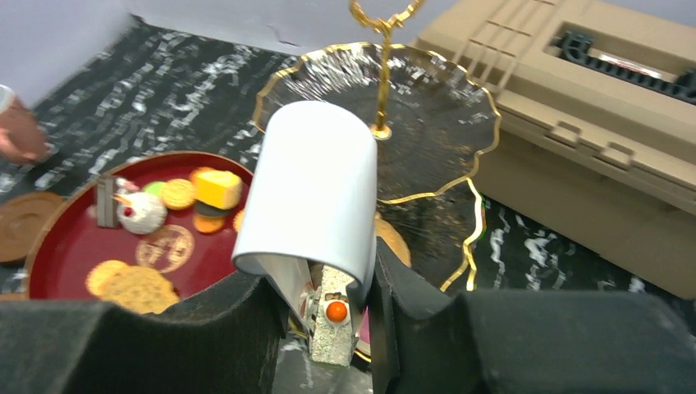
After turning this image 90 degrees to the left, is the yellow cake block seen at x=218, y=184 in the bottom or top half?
bottom
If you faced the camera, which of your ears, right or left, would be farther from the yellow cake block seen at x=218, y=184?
left
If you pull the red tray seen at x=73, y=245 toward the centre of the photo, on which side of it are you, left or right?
right
